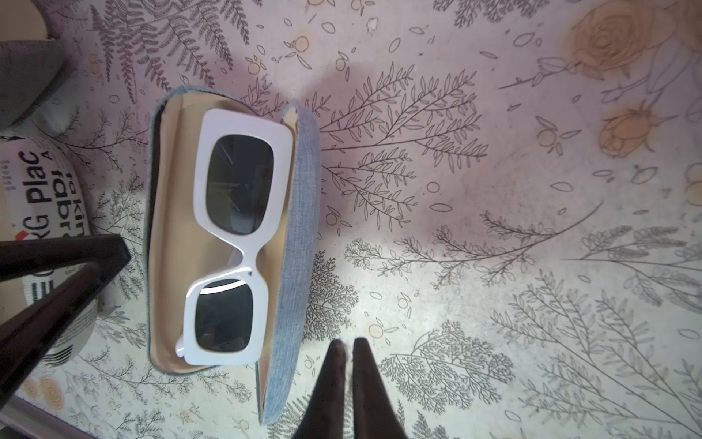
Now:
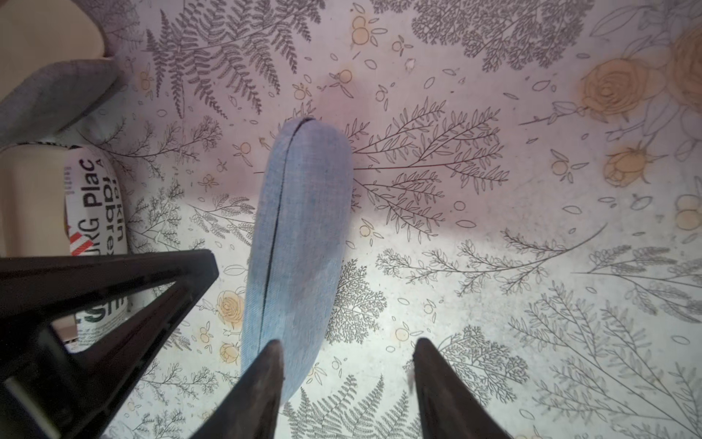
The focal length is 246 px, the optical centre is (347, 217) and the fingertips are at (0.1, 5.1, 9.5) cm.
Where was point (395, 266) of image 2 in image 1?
[365, 257]
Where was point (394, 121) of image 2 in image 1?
[357, 93]
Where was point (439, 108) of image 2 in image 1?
[406, 75]
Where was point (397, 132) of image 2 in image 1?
[361, 106]
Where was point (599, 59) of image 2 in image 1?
[593, 2]
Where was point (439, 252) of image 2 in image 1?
[412, 240]
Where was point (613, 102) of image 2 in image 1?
[610, 54]
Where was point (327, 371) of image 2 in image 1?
[300, 370]
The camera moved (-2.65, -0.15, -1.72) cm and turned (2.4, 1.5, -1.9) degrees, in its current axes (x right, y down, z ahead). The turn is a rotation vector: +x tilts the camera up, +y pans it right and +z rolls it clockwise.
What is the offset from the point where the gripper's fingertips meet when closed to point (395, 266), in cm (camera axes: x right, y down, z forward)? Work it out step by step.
In image 1: (365, 257)
Lens distortion: small
With the camera's turn undone = (365, 257) rotated by (-2.4, -1.5, 1.9) degrees = (357, 268)
Parallax in x = 357 − 395 = -38 px
Pixels from centre = 357 − 347 = 10 px
Depth = (focal length × move right − pixels from centre × move ahead) / parallax = (246 × (-2.65) − 10 × (-1.72)) / (-38) = (-651.9 − (-17.2)) / (-38) = -634.7 / (-38) = 16.7 cm
Right of the camera ≈ 3.3 cm
Down from the camera ≈ 3.1 cm
Offset = (right, down, depth) − fingertips = (3.3, 3.1, 16.7) − (0.1, 5.1, 9.5) = (3.2, -2.0, 7.2) cm
Between the fingers? no
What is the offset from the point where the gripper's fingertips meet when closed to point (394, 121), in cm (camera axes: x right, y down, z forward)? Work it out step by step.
In image 1: (357, 93)
Lens distortion: small
With the camera's turn undone = (357, 93) rotated by (-2.4, -1.5, 1.9) degrees = (354, 106)
Parallax in x = 354 − 394 = -40 px
Pixels from centre = 354 − 347 = 7 px
Depth = (focal length × move right − pixels from centre × move ahead) / parallax = (246 × (-2.65) − 7 × (-1.72)) / (-40) = (-651.9 − (-12.04)) / (-40) = -639.86 / (-40) = 16.0 cm
Right of the camera ≈ 3.1 cm
Down from the camera ≈ -5.8 cm
Offset = (right, down, depth) − fingertips = (3.1, -5.8, 16.0) − (0.1, 5.1, 9.5) = (3.0, -10.9, 6.5) cm
Between the fingers? no
